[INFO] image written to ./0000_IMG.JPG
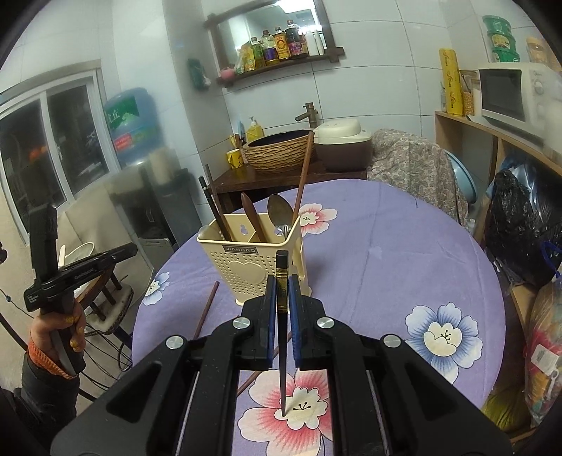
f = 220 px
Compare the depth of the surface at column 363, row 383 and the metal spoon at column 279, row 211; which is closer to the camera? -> The surface at column 363, row 383 is closest.
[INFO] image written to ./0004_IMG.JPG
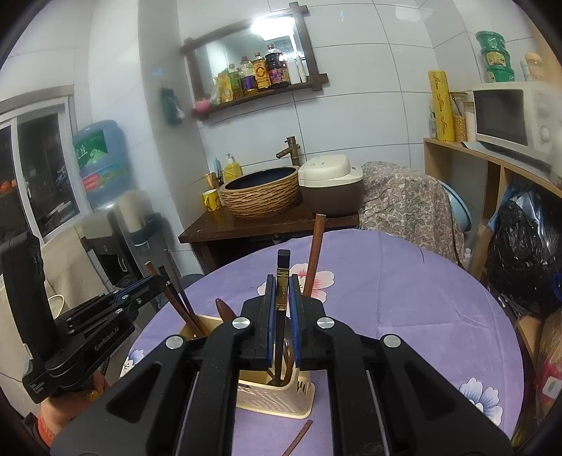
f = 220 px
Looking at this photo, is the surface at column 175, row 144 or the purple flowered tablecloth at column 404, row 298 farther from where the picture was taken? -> The surface at column 175, row 144 lies farther out.
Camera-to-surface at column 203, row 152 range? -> About 119.7 cm from the camera.
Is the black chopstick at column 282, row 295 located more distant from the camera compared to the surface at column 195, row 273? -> Nope.
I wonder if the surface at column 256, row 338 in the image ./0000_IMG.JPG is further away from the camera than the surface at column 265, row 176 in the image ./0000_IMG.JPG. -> Nope.
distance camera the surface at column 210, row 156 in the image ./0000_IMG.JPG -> Depth: 111.1 cm.
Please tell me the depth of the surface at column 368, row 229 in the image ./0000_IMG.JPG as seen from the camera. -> Depth: 46.7 cm.
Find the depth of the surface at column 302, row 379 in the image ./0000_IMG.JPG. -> That's 23.6 cm.
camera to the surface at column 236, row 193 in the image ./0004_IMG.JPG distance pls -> It's 81.7 cm away.
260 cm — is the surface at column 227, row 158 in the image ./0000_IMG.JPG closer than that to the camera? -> Yep.
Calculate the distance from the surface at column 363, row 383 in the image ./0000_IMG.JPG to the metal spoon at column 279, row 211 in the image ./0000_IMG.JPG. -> approx 25.7 cm
